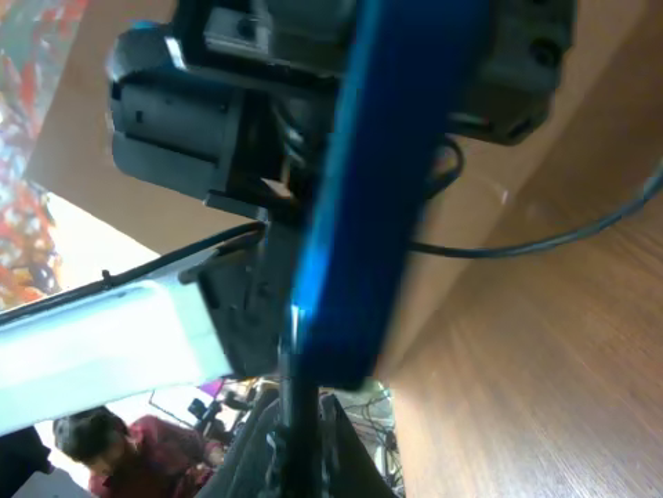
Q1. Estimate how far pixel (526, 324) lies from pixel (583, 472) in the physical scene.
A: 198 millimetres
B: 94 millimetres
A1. A

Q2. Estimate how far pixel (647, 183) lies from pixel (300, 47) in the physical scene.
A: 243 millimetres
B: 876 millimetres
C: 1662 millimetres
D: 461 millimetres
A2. D

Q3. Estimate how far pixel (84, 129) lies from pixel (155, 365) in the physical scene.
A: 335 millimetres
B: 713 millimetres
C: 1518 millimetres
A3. B

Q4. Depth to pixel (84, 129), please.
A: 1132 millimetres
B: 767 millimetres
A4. B

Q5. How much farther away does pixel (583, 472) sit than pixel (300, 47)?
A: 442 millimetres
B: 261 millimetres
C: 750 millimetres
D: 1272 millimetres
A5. B

